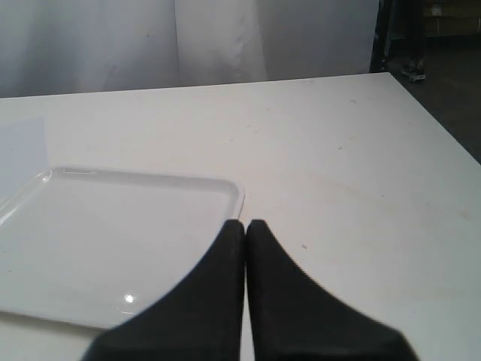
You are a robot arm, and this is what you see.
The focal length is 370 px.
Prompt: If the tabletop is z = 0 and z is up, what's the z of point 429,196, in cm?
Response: Its height is 0.0 cm.

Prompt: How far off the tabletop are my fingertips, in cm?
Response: The drop is 16.9 cm.

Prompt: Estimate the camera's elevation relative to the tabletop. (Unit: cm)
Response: The camera is at 26.4 cm.

